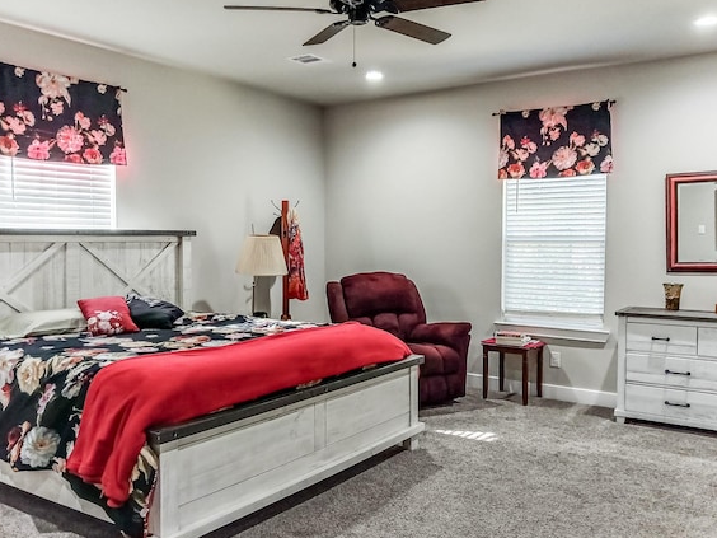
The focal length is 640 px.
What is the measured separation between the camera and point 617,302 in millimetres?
4961

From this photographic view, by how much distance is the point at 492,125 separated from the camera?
5.51 metres

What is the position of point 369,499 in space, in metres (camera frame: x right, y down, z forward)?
(0.05, 1.14, 3.20)

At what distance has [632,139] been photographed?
4.86 metres

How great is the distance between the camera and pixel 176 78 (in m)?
5.09

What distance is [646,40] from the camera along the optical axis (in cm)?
425

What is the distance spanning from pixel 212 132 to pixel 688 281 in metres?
3.90

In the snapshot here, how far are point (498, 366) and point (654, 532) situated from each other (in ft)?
8.97

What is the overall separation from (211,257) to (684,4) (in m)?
3.86

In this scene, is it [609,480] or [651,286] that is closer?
[609,480]

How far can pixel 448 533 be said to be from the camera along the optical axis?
9.21ft

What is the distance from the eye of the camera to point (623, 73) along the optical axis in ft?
16.0

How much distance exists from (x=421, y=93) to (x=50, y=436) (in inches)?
170

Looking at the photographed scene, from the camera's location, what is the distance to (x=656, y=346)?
4.37m

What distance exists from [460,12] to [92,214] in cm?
286

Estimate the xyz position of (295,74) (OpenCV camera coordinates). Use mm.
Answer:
(-515, -1596, 5287)

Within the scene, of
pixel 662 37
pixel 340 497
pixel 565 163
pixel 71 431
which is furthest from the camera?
pixel 565 163

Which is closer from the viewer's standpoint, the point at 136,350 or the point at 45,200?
the point at 136,350

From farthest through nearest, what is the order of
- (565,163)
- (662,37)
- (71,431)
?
(565,163) → (662,37) → (71,431)

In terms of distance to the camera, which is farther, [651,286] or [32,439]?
[651,286]

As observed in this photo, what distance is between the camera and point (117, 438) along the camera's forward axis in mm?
2526

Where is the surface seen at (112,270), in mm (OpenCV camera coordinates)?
(-1739, 9, 4594)

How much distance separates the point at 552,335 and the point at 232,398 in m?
3.31
